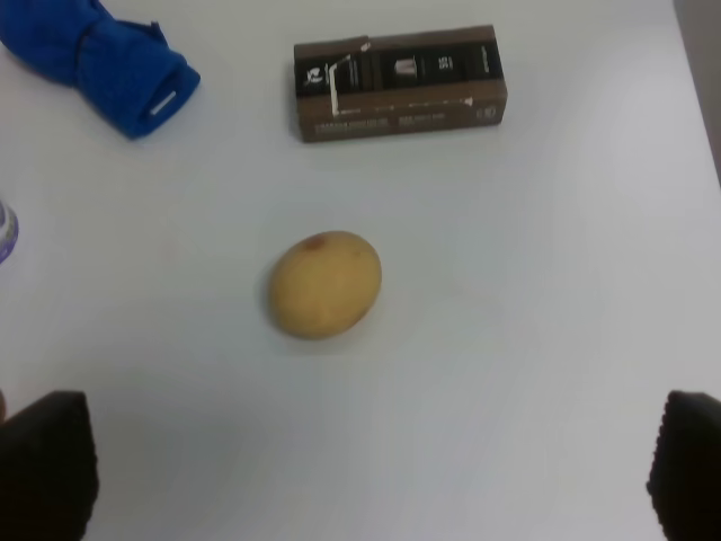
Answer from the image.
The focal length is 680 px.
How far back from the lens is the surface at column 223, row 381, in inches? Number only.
17.0
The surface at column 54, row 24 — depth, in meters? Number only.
0.491
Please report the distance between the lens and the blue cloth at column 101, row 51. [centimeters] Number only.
48.5
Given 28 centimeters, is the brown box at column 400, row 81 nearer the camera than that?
No
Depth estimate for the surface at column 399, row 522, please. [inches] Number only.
15.4
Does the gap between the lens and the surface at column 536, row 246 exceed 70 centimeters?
No
